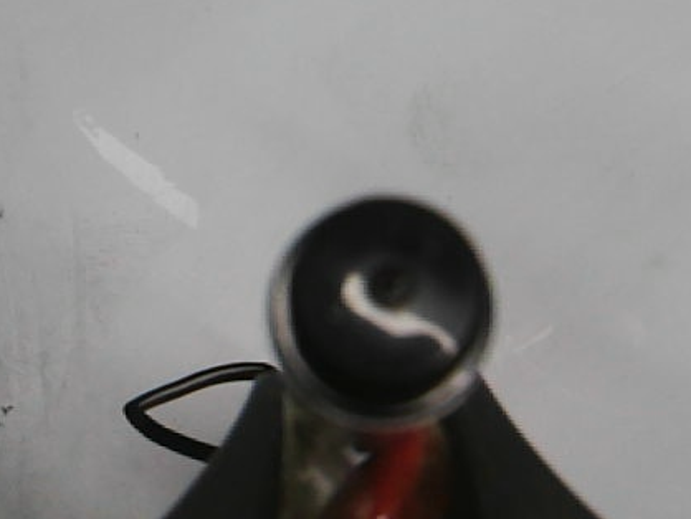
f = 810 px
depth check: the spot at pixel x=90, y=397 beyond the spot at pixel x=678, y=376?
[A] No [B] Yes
[B]
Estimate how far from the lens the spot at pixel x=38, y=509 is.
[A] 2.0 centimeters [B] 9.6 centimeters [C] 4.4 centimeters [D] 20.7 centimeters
[D]
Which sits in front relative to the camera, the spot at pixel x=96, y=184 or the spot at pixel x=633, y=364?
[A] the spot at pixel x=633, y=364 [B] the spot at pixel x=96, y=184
[A]
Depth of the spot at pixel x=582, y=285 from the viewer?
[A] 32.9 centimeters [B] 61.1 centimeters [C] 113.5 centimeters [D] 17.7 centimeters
[D]
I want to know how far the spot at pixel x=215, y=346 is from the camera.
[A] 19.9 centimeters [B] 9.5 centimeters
[A]
